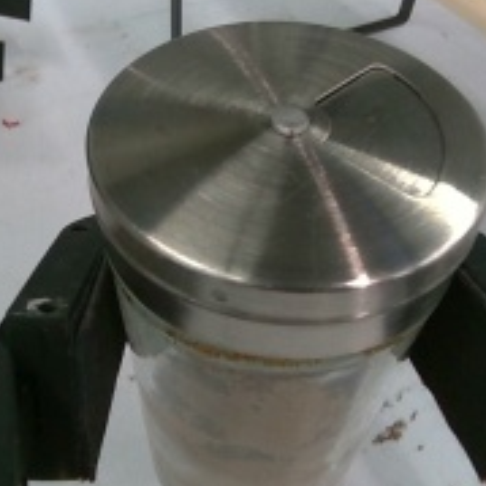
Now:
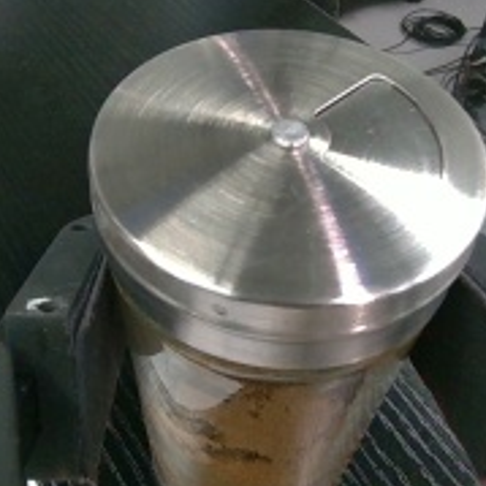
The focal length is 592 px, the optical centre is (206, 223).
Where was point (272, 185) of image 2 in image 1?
moved
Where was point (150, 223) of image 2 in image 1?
moved
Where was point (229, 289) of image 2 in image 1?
moved
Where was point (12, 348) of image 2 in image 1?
on the gripper
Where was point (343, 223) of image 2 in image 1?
moved
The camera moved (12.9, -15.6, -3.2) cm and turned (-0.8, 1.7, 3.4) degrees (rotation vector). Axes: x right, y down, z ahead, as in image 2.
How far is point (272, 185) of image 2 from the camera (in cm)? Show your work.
In image 1: it moved, so can't triangulate
Estimated depth ≈ 5.8 cm
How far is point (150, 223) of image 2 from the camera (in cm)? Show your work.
In image 1: it moved, so can't triangulate
Estimated depth ≈ 5.5 cm
